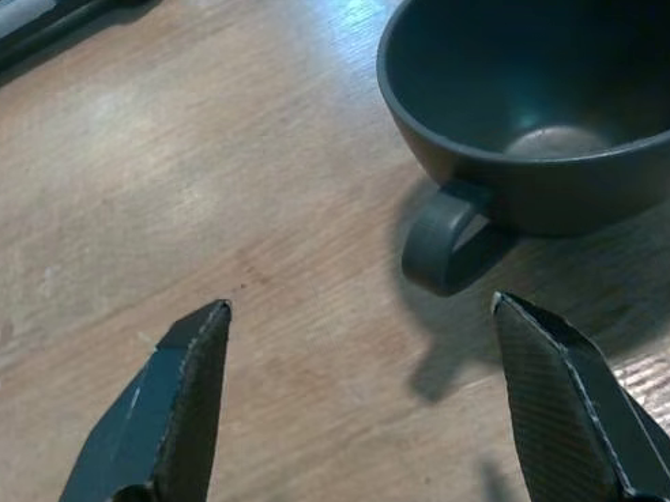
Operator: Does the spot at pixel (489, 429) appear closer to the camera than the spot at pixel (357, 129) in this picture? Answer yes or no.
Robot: Yes.
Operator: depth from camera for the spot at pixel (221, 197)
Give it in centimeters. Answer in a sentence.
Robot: From the look of it, the spot at pixel (221, 197) is 24.8 cm from the camera.
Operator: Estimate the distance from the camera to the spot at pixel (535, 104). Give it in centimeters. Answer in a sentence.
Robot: The camera sees the spot at pixel (535, 104) at a depth of 20.7 cm.
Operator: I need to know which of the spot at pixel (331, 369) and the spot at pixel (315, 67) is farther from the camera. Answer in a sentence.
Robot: Of the two, the spot at pixel (331, 369) and the spot at pixel (315, 67), the farther is the spot at pixel (315, 67).
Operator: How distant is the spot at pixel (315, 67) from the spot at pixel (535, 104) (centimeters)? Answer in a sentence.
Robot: Measured in 3D, the distance from the spot at pixel (535, 104) to the spot at pixel (315, 67) is 11.7 cm.
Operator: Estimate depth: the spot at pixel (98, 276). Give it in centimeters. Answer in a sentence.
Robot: From the viewpoint of this photo, the spot at pixel (98, 276) is 24.9 cm away.
